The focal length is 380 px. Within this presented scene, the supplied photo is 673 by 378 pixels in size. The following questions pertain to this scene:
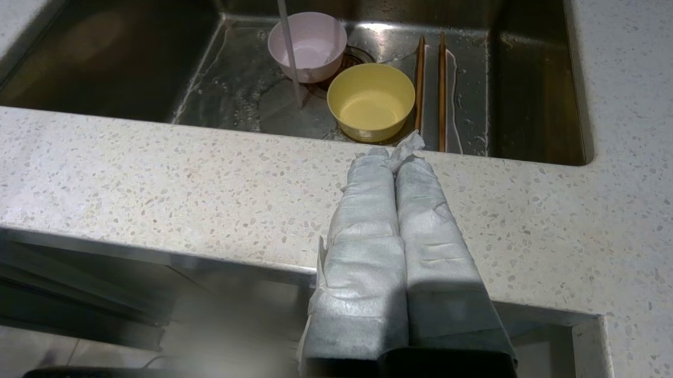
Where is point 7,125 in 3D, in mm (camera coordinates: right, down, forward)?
(-268, -52, 321)

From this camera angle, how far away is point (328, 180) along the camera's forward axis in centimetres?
27.0

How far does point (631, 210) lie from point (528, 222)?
70 millimetres

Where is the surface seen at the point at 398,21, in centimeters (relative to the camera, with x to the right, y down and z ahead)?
(10.6, -28.7, 64.5)

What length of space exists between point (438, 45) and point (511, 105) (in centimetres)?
21.0

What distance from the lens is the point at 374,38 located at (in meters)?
0.65

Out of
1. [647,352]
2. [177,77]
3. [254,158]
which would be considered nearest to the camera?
[647,352]

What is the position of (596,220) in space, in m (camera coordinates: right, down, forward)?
(0.170, 0.021, 0.241)

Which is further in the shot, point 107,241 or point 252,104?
point 252,104

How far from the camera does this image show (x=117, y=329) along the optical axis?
895 millimetres

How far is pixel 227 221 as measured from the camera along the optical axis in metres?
0.26

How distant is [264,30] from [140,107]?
0.898 ft

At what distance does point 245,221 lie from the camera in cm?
26.2

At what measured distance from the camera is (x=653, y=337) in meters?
0.21

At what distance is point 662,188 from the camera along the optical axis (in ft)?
0.81

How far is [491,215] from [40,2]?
1.623ft

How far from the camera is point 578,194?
0.25 meters

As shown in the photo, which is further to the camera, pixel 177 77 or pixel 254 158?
pixel 177 77

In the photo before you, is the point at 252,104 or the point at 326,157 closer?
the point at 326,157

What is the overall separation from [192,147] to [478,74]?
45.1cm

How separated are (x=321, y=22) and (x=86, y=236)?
506mm

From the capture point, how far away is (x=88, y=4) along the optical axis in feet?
1.52

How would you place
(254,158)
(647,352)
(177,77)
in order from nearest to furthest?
(647,352), (254,158), (177,77)
